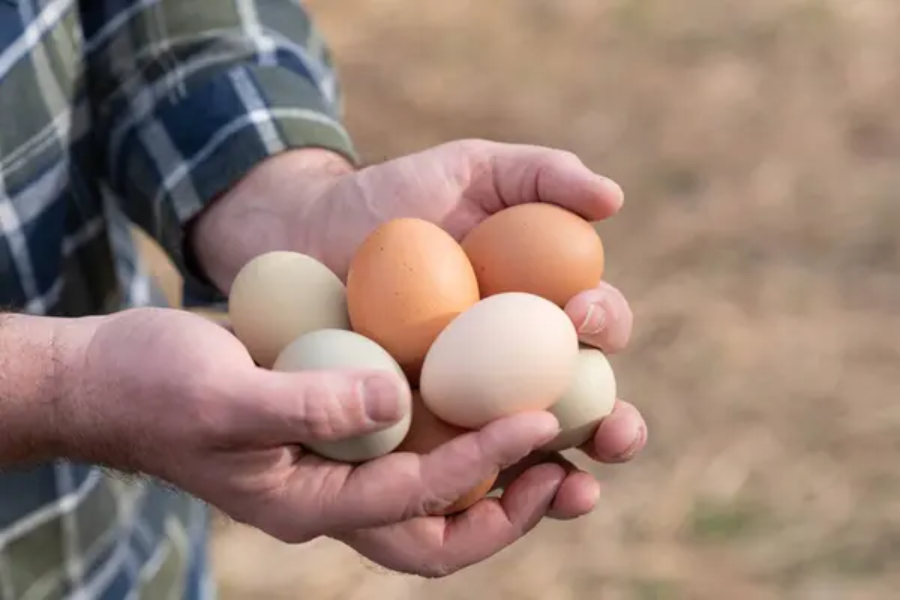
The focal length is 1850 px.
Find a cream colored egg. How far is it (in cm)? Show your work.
Position in the image: (500, 360)
Edges: (422, 399), (572, 324)
Apparent span = sqrt((572 - 422)^2 + (399 - 324)^2) = 168 px
Physical span: about 5.5 cm
Distance = focal length * physical span / apparent span = 1850 * 5.5 / 168 = 60.6 cm
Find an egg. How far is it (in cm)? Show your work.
Position in the image: (408, 288)
Edges: (410, 381), (423, 221)
Apparent span = sqrt((423 - 410)^2 + (381 - 221)^2) = 161 px
Physical span: about 5.5 cm
Distance = focal length * physical span / apparent span = 1850 * 5.5 / 161 = 63.2 cm
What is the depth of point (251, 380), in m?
0.555
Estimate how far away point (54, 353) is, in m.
0.584
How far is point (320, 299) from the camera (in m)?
0.653
